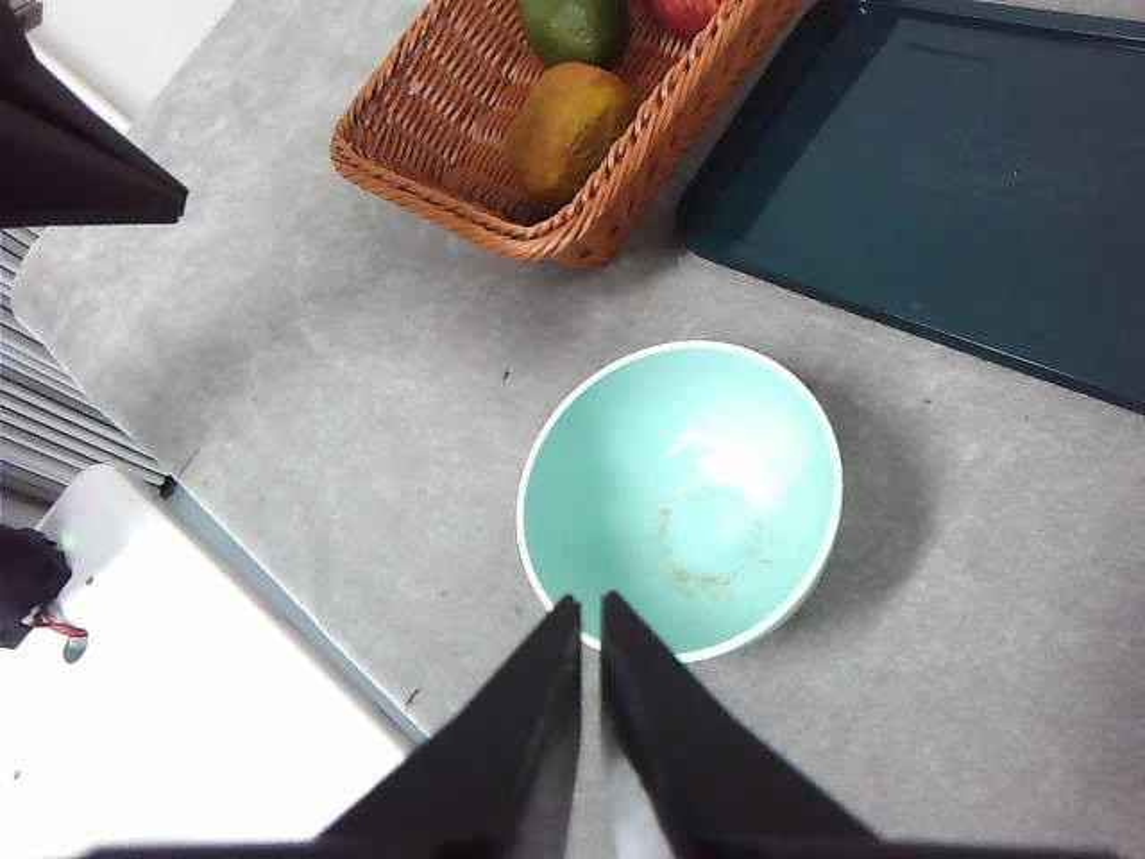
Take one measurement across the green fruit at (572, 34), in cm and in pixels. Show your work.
Real size ≈ 5.5 cm
Opposite edges: (526, 34), (628, 34)
Size in the image = 628 − 526 = 102 px
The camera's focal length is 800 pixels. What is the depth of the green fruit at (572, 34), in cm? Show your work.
Depth = focal length × real size / size in the image = 800 × 5.5 / 102 = 43.1 cm
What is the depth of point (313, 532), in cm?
41.8
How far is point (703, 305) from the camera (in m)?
0.38
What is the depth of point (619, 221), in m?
0.39
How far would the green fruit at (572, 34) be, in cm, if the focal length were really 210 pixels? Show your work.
Depth = focal length × real size / size in the image = 210 × 5.5 / 102 = 11.3 cm
